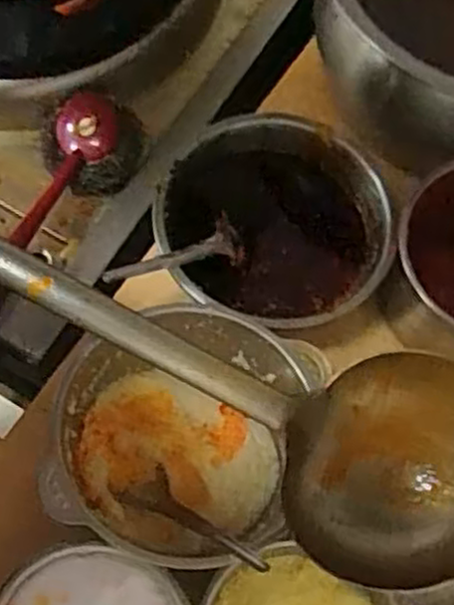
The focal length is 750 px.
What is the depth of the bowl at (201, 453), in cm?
52.8
